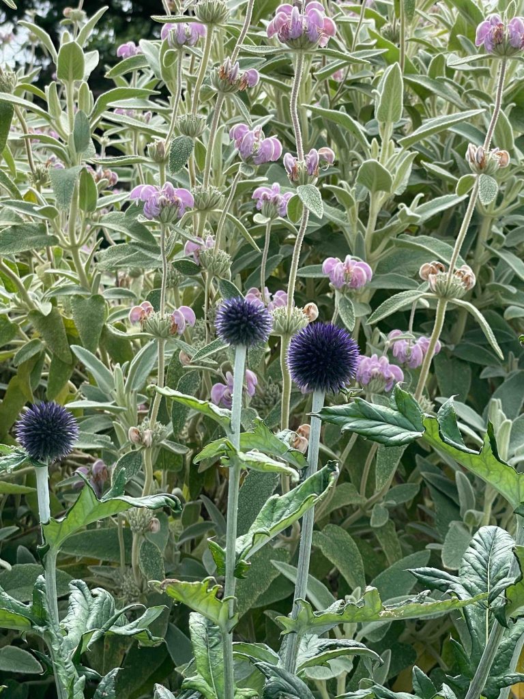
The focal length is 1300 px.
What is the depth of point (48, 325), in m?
1.27
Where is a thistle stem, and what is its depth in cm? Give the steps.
Position in the image: (306, 529)
Edges: (290, 672), (320, 390)
Apparent size = √((320 − 290)² + (672 − 390)²) = 284 px
Physical size ≈ 16.0 cm
Depth = focal length × physical size / apparent size = 1300 × 16.0 / 284 = 73.2 cm
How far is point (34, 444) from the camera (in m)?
0.79
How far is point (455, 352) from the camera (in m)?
1.28
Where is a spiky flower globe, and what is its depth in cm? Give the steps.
Position in the image: (322, 358)
Edges: (288, 366), (357, 349)
Apparent size = √((357 − 288)² + (366 − 349)²) = 71 px
Physical size ≈ 4.3 cm
Depth = focal length × physical size / apparent size = 1300 × 4.3 / 71 = 78.7 cm
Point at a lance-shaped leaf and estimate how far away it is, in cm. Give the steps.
Position in the image: (370, 612)
Edges: (278, 622), (487, 595)
Apparent size = √((487 − 278)² + (622 − 595)²) = 211 px
Physical size ≈ 11.5 cm
Depth = focal length × physical size / apparent size = 1300 × 11.5 / 211 = 70.9 cm
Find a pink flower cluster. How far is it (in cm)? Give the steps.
Position in the image: (175, 317)
Edges: (129, 312), (196, 321)
Apparent size = √((196 − 129)² + (321 − 312)²) = 68 px
Physical size ≈ 5.7 cm
Depth = focal length × physical size / apparent size = 1300 × 5.7 / 68 = 109.0 cm
